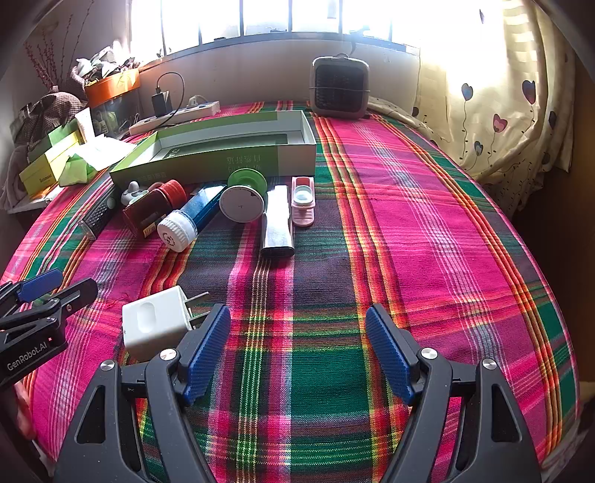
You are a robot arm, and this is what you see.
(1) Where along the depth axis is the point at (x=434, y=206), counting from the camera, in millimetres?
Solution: 194 mm
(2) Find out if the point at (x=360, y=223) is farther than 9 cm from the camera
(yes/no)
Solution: Yes
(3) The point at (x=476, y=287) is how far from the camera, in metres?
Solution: 0.129 m
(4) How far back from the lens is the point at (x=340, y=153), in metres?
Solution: 0.268 m
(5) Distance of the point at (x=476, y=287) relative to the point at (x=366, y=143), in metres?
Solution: 0.254 m
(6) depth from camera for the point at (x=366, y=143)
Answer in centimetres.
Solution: 30.1 cm
